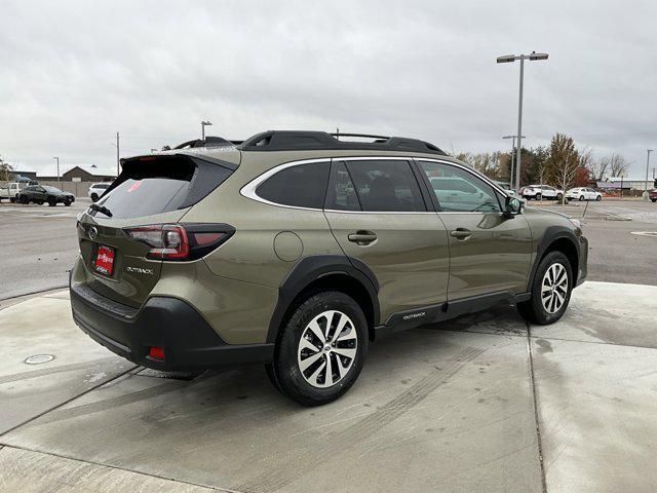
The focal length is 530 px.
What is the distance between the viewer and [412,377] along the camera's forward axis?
4078 millimetres

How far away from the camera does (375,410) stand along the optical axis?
3.51m

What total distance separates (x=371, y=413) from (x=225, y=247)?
1.45 meters

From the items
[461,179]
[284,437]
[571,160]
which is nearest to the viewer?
[284,437]

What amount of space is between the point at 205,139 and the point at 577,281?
13.7ft

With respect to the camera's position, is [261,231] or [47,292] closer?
[261,231]

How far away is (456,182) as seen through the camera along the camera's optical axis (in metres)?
4.62

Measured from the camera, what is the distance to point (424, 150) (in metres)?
4.45

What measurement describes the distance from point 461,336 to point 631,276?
482 cm

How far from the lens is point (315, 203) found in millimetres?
3500

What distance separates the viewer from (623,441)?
308 centimetres

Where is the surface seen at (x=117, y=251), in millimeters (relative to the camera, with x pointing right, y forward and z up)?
(-1272, 3217, -28)

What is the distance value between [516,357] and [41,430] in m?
3.55

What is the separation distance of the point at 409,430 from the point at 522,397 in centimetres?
96

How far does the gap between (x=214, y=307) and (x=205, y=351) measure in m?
0.26

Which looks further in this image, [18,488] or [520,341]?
[520,341]

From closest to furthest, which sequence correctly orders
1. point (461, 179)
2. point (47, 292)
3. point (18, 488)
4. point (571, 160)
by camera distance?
point (18, 488) < point (461, 179) < point (47, 292) < point (571, 160)

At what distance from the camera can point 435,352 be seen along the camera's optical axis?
15.2 ft

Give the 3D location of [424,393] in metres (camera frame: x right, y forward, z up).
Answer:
(0.68, 3.76, -1.04)

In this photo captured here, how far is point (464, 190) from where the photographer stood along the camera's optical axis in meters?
4.66

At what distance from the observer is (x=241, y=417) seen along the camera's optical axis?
344 cm

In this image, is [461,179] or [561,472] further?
[461,179]

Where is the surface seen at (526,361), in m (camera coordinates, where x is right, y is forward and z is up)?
(1.63, 4.39, -0.94)
